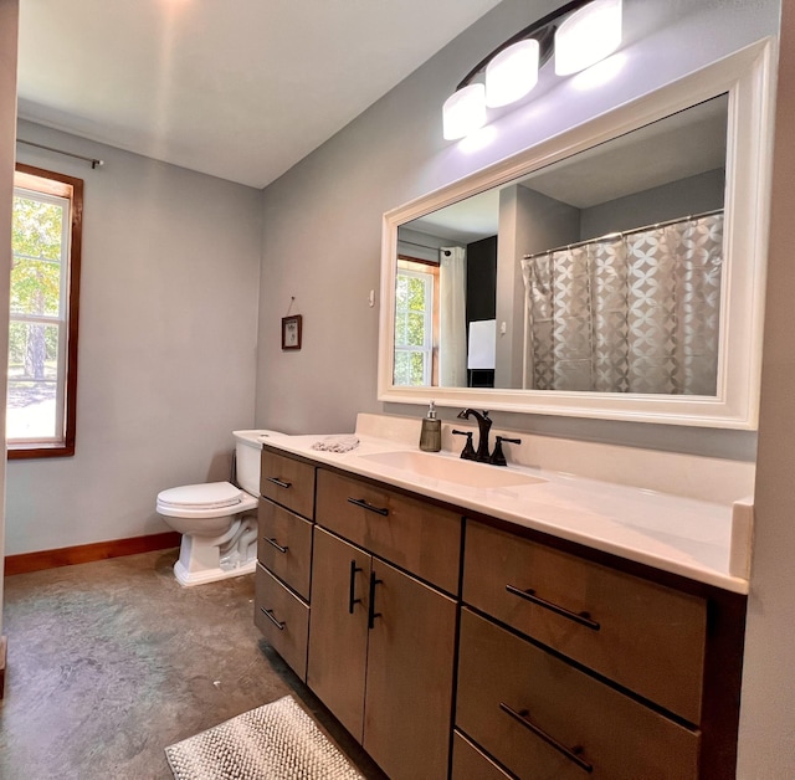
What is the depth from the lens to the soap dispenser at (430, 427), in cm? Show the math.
Opposite edges: (430, 402), (430, 452)
Real size across the line of sight: about 19.4 cm
Size in the image = 452 - 402 = 50 px
Focal length: about 450 px
Distance = focal length * real size / size in the image = 450 * 19.4 / 50 = 174.6 cm
